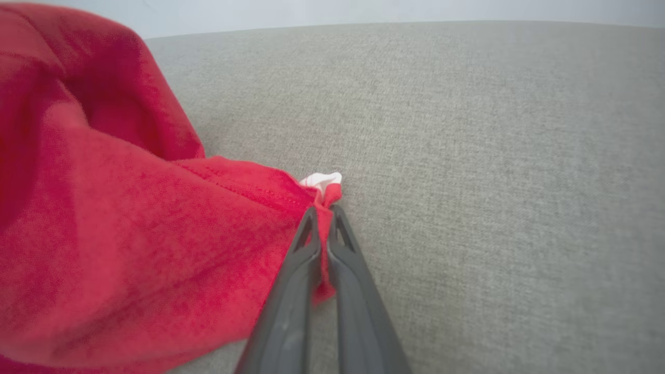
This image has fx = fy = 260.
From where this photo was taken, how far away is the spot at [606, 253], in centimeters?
9cm.
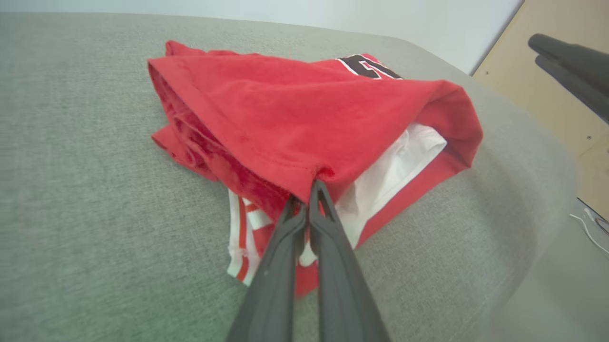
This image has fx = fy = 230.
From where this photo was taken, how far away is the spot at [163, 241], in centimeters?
11cm.
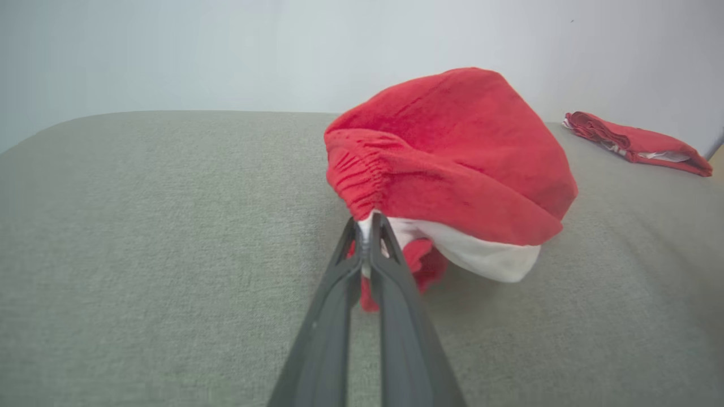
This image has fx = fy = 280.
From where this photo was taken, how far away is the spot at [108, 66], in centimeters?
49cm.
